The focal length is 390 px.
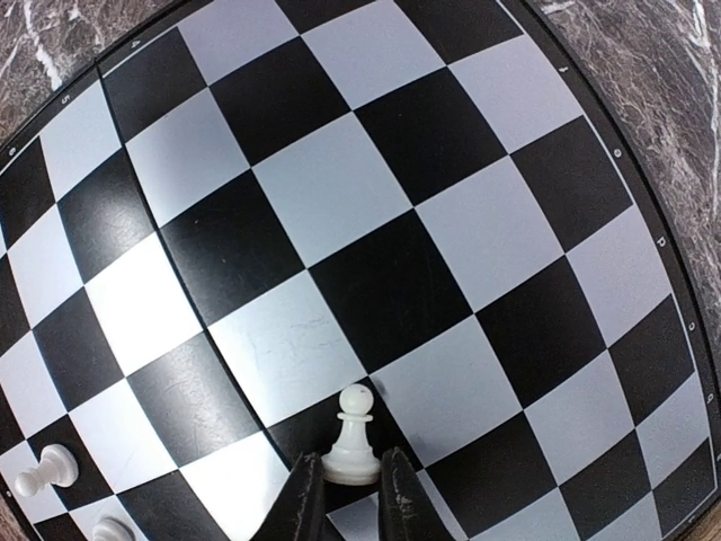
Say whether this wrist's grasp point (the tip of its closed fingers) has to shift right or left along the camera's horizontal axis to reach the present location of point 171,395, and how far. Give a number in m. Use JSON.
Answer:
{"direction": "left", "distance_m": 0.051}

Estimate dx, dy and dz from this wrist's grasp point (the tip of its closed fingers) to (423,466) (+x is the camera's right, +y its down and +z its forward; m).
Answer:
(0.020, 0.001, 0.002)

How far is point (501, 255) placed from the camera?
0.317 ft

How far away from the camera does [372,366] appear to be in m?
0.097

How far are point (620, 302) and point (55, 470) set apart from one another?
0.613ft

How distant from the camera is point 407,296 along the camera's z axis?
0.097 meters

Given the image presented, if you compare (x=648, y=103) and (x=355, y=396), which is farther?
(x=648, y=103)

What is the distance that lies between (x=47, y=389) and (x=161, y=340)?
0.055 m

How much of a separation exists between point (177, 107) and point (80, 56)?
0.267ft

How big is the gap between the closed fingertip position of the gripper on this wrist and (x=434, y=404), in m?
0.028

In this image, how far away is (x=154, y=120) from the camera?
0.334 ft

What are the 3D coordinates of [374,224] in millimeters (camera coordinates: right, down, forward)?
(6, -12, 98)

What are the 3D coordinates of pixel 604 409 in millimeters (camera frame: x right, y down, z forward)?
(76, 42, 94)

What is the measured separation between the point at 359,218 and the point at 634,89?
126mm

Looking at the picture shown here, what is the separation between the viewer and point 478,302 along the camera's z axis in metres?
0.096

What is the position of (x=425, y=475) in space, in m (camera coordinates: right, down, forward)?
(0.021, 0.056, 0.095)

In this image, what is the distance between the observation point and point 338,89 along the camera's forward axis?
0.327 feet

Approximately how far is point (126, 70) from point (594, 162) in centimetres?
15.2

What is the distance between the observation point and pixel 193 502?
97mm

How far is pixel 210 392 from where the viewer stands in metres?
0.098

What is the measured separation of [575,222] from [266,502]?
119 mm

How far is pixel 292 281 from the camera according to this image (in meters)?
0.098

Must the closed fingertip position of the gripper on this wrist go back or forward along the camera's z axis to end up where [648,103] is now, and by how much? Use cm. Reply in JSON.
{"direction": "forward", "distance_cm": 1.9}
